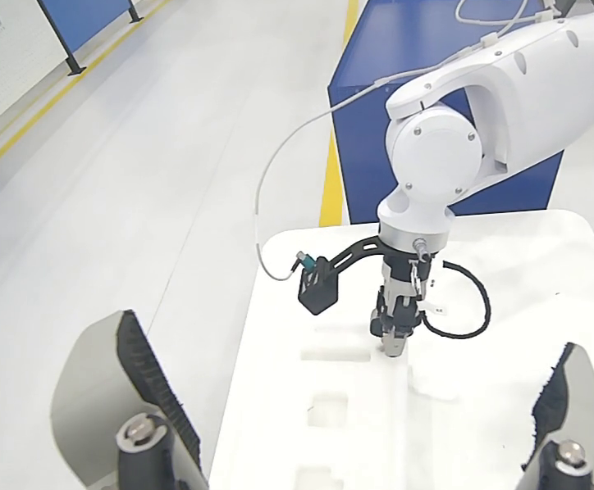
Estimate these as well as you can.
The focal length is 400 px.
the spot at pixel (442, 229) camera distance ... 14.8 inches
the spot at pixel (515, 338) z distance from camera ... 20.1 inches
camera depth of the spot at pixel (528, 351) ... 19.2 inches
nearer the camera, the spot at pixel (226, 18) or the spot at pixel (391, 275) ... the spot at pixel (391, 275)
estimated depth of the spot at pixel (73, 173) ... 102.5 inches
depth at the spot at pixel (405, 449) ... 15.6 inches
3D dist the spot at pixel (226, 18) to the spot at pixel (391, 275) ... 178.7 inches
